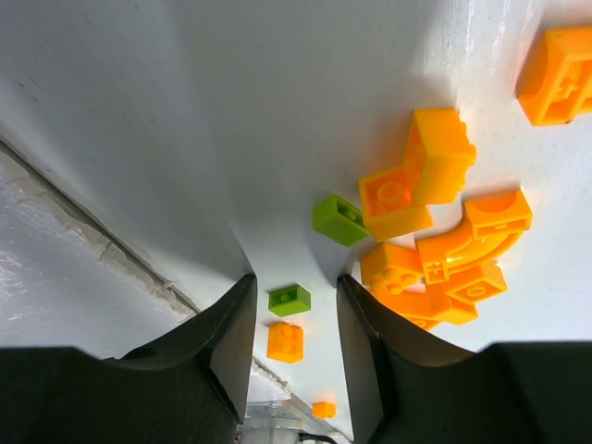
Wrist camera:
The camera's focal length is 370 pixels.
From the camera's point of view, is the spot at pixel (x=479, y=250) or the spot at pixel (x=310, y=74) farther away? The spot at pixel (x=479, y=250).
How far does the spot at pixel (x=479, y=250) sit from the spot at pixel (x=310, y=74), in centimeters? Approximately 8.1 cm.
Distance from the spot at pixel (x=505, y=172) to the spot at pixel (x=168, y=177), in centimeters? Approximately 9.3 cm.
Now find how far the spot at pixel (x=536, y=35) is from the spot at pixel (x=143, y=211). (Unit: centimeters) Approximately 11.0 cm.
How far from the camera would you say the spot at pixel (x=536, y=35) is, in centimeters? Approximately 7.0 cm.
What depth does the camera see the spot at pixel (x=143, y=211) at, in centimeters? Approximately 11.4 cm.
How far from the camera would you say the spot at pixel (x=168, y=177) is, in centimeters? Approximately 10.1 cm.
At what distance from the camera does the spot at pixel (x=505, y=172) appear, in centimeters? Approximately 9.9 cm.
